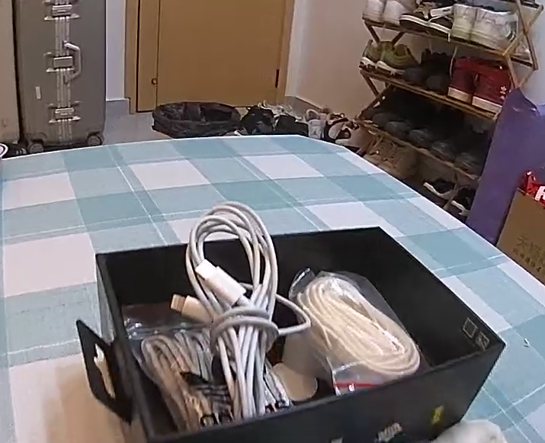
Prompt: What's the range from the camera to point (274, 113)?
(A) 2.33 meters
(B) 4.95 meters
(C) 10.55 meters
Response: (A) 2.33 meters

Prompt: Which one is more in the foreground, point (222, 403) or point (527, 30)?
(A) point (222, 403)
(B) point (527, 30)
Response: (A) point (222, 403)

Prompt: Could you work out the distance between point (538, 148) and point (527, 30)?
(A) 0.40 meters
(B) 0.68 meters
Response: (A) 0.40 meters

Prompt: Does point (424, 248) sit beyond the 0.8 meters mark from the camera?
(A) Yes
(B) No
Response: (B) No

